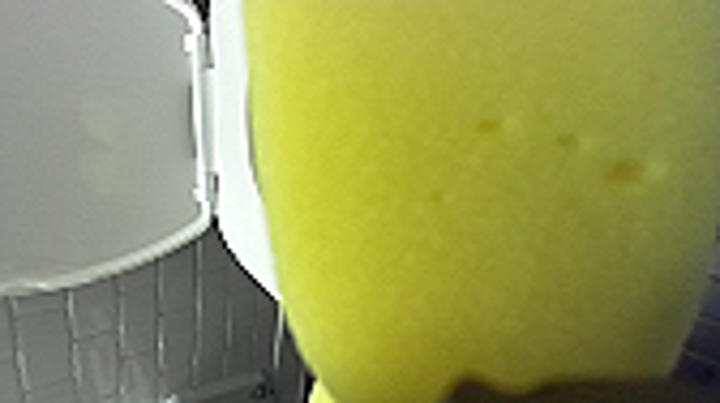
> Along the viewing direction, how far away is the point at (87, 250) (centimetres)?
43.3 cm
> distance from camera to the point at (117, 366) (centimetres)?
78.6 cm
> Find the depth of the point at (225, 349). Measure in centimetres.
97.4 cm
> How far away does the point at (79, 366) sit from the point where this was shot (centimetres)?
73.2 cm
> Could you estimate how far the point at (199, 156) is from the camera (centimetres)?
47.1 cm
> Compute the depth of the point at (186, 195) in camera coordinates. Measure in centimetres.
48.5 cm
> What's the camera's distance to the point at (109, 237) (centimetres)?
44.5 cm
